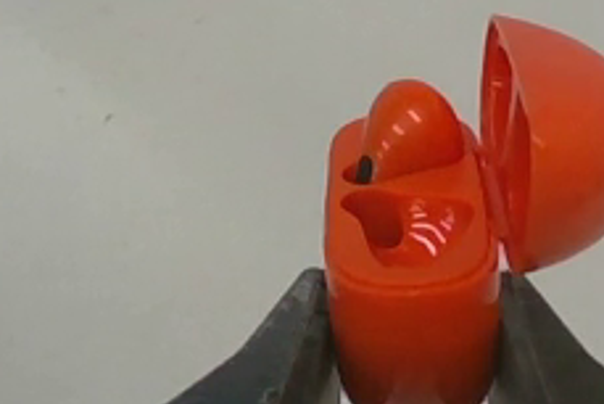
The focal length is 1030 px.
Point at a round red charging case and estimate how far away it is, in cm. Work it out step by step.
Position in the image: (433, 194)
Opposite edges: (338, 361), (578, 43)
Size in the image = √((578 − 338)² + (361 − 43)²) = 398 px
Actual size ≈ 4.7 cm
Depth = focal length × actual size ÷ size in the image = 1030 × 4.7 ÷ 398 = 12.2 cm
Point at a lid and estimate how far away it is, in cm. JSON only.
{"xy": [563, 133], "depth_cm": 11.2}
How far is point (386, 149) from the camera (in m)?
0.13
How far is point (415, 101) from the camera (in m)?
0.14
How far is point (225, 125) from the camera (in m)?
0.47
